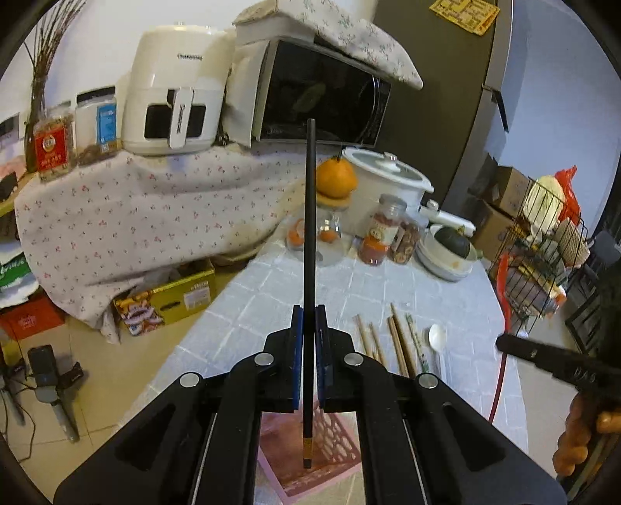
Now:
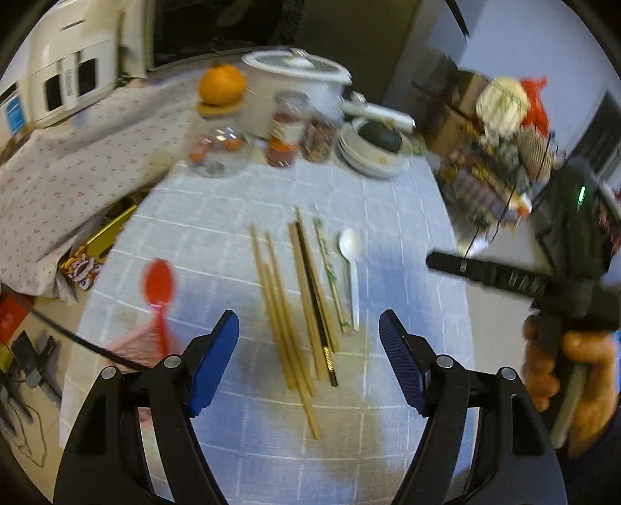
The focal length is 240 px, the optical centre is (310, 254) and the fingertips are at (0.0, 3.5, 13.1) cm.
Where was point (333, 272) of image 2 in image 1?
[425, 361]
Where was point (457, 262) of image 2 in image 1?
[529, 349]
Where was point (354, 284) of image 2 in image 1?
[441, 371]
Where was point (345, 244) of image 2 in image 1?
[433, 338]
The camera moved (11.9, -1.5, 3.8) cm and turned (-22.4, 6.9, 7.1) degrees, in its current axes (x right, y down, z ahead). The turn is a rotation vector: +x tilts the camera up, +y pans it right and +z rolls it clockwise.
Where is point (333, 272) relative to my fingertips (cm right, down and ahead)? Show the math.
Same point in image 1: (425, 361)
Lens distortion: too large to triangulate
Depth ≈ 34.3 cm
Right of the camera = (x - centre x) * depth / focal length = (333 - 310) * 34.3 / 240 = 3.3 cm
Down from the camera = (y - centre y) * depth / focal length = (272 - 254) * 34.3 / 240 = 2.6 cm
Offset = (right, down, depth) - fingertips = (3.3, 2.6, 34.3) - (0.0, 3.5, 13.1) = (3.3, -0.9, 21.2) cm
Would closing now pinch that exact spot? no
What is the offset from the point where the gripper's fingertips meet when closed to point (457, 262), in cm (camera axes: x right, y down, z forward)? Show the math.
Same point in image 1: (529, 349)
Lens distortion: too large to triangulate
Depth ≈ 15.7 cm
Right of the camera ≈ 11.1 cm
Down from the camera ≈ 0.6 cm
Offset = (right, down, depth) - fingertips = (11.1, 0.6, 15.7) - (0.0, 3.5, 13.1) = (11.1, -2.9, 2.6) cm
Would closing now pinch that exact spot? no
